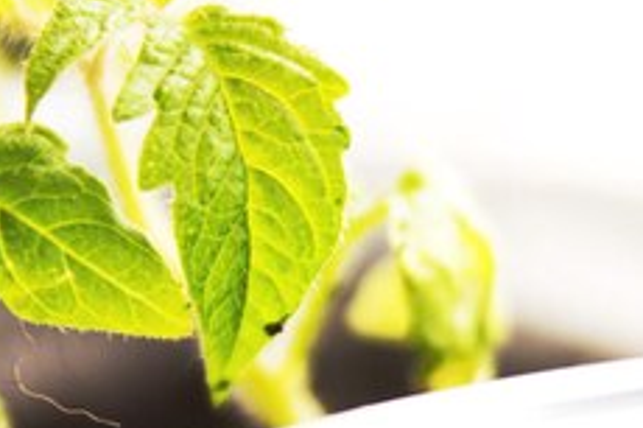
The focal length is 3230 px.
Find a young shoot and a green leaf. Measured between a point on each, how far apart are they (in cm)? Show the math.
Young shoot: at (160, 144), depth: about 21.1 cm
Green leaf: at (241, 172), depth: about 21.2 cm
Offset across the image: about 0.6 cm
Depth offset = 21.2 - 21.1 = 0.1 cm
Distance = sqrt(offset across the image^2 + depth offset^2) = sqrt(0.6^2 + 0.1^2) = 0.6 cm
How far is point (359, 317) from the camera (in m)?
0.248
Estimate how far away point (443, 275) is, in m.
0.235
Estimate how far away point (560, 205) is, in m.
0.266
